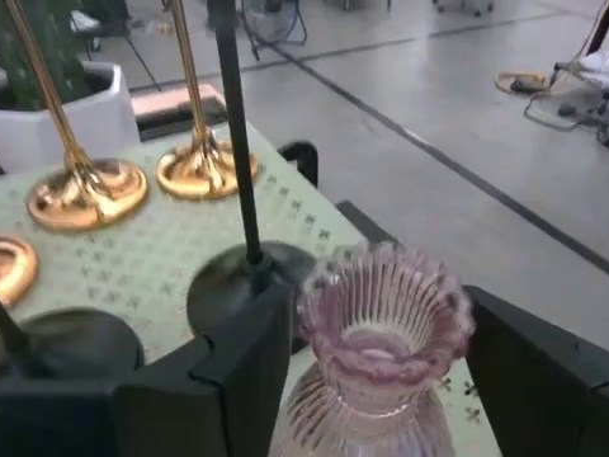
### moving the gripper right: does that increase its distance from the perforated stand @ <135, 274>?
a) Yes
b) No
a)

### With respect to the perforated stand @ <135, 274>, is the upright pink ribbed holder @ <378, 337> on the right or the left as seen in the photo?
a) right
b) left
a)

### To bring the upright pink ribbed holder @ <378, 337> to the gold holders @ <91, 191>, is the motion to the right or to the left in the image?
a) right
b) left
b)

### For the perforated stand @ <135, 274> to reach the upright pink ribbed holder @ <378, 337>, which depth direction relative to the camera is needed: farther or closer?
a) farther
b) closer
b)

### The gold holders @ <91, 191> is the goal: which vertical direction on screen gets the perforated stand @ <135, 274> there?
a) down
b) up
b)

